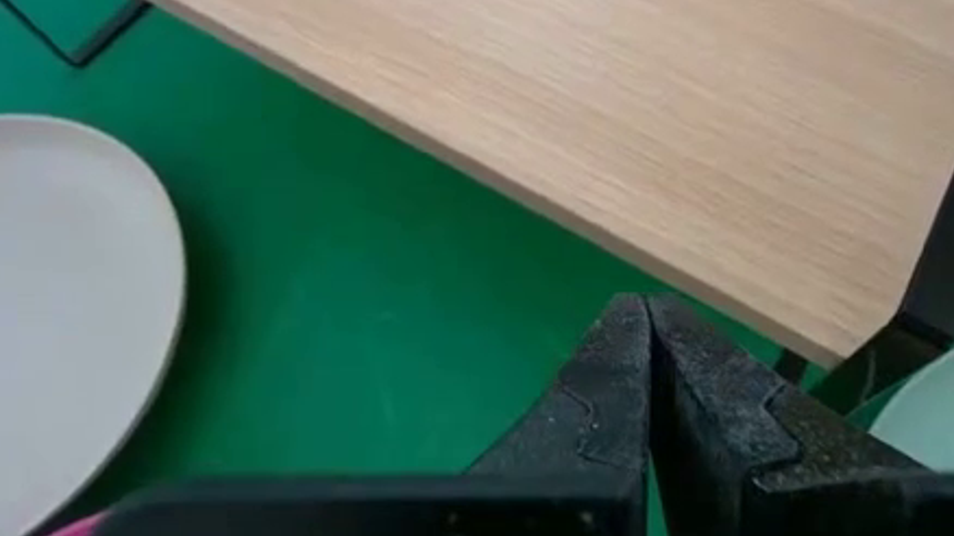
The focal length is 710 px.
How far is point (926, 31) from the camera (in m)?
0.20
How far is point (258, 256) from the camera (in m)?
0.32
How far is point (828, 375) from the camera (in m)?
0.17
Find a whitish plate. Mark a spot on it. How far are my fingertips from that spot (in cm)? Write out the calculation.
Where the fingertips would meet: at (646, 325), depth: about 11.0 cm
Whitish plate: at (31, 242), depth: about 31.7 cm
Forward = object depth - fingertip depth = 31.7 - 11.0 = 20.7 cm
Right of the fingertips: about -26.0 cm
Down from the fingertips: about -0.1 cm
Distance = sqrt(forward^2 + right^2 + down^2) = sqrt(20.7^2 + (-26.0)^2 + (-0.1)^2) = 33.2 cm
